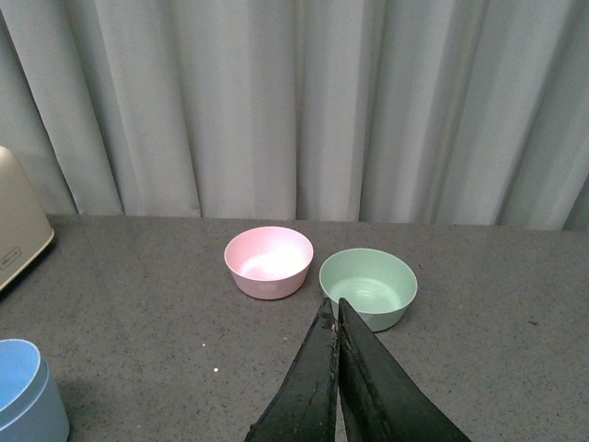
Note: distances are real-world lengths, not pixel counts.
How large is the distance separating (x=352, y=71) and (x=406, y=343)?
0.37 metres

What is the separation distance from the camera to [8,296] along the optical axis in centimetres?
48.9

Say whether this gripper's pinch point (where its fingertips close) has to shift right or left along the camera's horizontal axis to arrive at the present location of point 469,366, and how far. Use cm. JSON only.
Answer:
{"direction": "right", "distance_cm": 18.2}

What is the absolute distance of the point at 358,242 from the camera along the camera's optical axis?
0.60 meters

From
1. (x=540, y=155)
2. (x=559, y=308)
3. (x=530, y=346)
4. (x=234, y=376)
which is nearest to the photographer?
(x=234, y=376)

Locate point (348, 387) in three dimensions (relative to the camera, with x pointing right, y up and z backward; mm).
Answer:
(12, -35, -80)

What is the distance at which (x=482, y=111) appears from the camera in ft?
1.89

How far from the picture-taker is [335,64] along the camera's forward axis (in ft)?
1.70

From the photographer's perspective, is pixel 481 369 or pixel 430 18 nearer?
pixel 481 369

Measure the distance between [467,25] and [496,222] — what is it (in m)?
0.34

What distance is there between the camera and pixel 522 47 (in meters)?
0.51

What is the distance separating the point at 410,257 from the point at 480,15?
358 millimetres

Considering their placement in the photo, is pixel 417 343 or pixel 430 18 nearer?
pixel 417 343

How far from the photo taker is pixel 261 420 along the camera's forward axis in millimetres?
61

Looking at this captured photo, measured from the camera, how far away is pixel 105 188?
631 millimetres

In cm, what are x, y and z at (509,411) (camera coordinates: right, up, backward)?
(20.9, -18.1, -35.4)

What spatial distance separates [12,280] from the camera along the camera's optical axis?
0.52 metres

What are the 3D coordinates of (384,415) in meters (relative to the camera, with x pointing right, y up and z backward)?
(0.015, -0.032, -0.062)

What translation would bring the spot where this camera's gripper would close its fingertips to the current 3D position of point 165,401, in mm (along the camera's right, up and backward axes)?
(-137, -153, -261)

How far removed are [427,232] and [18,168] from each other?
628mm

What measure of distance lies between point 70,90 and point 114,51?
0.324 ft

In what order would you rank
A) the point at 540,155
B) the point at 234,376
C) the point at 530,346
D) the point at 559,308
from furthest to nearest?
the point at 540,155, the point at 559,308, the point at 530,346, the point at 234,376

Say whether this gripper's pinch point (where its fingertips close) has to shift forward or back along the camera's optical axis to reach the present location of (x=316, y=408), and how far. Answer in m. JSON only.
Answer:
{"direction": "back", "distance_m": 0.037}

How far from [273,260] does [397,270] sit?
179 mm

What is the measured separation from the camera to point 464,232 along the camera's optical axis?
2.049ft

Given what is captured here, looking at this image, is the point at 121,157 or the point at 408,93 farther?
the point at 121,157

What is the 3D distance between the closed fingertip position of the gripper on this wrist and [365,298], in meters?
0.40
